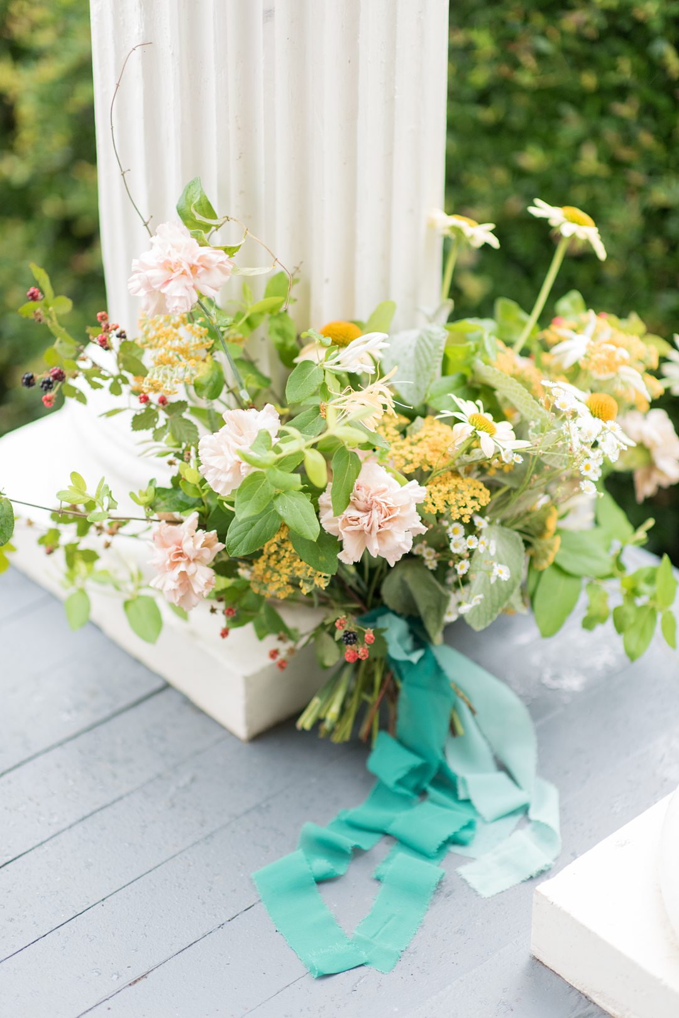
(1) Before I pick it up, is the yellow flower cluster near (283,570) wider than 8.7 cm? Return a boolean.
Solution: False
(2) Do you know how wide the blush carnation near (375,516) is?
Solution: About 6.9 cm
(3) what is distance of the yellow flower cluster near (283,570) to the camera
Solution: About 110.8 cm
